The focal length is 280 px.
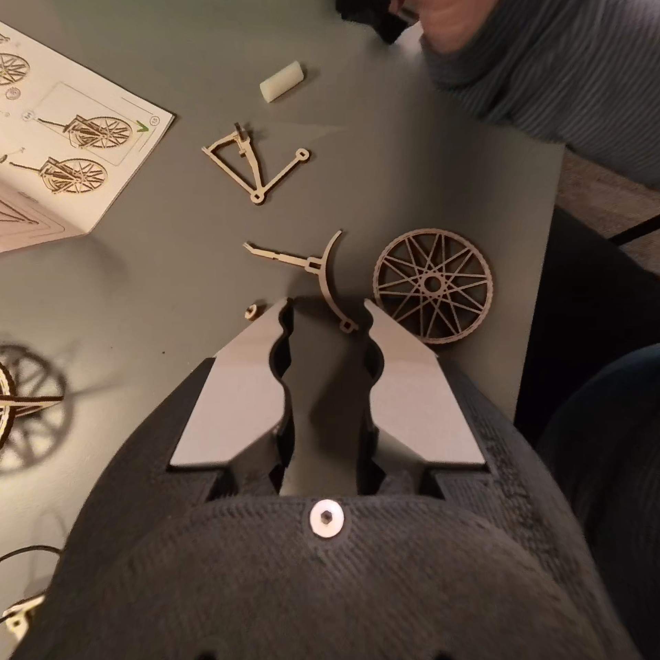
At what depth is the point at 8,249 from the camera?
0.431ft

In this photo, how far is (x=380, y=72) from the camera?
6.95 inches

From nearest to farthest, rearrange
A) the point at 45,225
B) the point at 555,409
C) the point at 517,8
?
the point at 517,8 → the point at 45,225 → the point at 555,409

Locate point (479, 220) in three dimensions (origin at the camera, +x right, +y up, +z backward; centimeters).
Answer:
(8.8, 6.5, -16.3)

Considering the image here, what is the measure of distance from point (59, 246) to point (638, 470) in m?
0.353

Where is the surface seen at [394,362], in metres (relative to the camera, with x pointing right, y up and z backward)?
(0.022, -0.011, -0.093)

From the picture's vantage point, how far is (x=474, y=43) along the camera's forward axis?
0.131 m

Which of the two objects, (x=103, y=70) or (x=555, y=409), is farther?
(x=555, y=409)

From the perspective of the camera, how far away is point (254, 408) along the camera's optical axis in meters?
0.076

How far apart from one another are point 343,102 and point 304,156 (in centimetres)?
4.7

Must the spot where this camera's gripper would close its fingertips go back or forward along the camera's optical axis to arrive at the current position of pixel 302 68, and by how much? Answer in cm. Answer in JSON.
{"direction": "forward", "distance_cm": 2.4}

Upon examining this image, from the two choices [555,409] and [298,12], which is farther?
[555,409]

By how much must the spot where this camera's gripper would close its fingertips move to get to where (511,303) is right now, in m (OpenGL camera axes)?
(0.102, 0.000, -0.003)

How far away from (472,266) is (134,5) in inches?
10.86

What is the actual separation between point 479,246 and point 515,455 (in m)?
0.131

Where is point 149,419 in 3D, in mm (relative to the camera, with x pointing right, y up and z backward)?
(-48, -24, -73)

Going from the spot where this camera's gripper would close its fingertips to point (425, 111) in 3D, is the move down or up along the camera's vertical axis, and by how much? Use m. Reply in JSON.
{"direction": "up", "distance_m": 0.121}

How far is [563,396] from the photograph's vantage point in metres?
0.250

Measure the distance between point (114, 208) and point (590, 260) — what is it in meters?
0.387

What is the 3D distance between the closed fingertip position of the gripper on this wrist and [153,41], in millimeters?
207

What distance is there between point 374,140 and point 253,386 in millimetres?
167

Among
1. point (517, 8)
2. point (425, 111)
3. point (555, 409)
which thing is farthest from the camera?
point (555, 409)

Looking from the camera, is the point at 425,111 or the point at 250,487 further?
the point at 425,111

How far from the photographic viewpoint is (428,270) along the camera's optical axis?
0.154 metres

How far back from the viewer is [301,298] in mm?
155

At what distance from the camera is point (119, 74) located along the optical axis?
0.175 meters

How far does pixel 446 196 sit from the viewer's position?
0.165m
